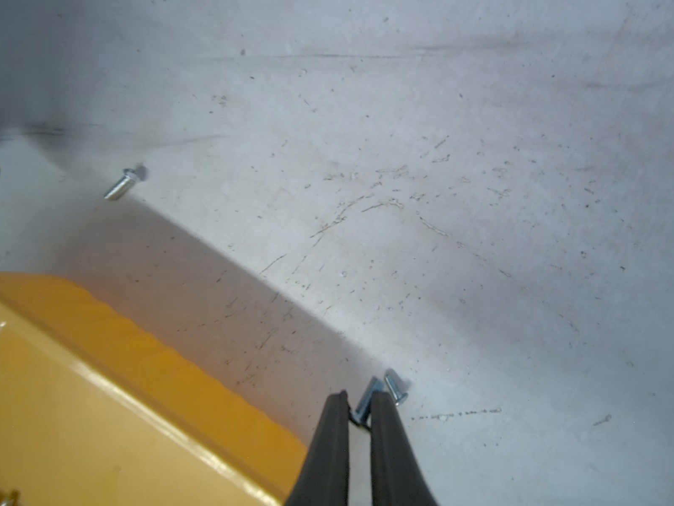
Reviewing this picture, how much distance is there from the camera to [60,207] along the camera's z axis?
197 mm

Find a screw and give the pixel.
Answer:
(367, 401)

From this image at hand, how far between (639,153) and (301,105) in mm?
221

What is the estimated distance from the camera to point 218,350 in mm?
183

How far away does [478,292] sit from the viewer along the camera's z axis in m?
0.172

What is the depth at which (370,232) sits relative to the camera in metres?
0.180

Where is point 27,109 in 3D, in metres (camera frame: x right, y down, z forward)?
(-0.205, -0.089, 0.203)

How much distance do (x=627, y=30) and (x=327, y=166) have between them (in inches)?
8.54

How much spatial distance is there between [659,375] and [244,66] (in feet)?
1.051

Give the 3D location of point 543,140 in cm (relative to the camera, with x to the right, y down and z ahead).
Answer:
(13.4, -6.8, 17.3)

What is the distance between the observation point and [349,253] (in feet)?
0.590

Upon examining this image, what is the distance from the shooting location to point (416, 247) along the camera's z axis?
17.7 cm

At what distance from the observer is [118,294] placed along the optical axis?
7.49 inches

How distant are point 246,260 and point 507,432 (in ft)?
0.619

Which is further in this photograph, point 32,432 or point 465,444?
point 32,432

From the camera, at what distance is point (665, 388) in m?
0.160

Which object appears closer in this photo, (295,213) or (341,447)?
(341,447)

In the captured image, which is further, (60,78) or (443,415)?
(60,78)
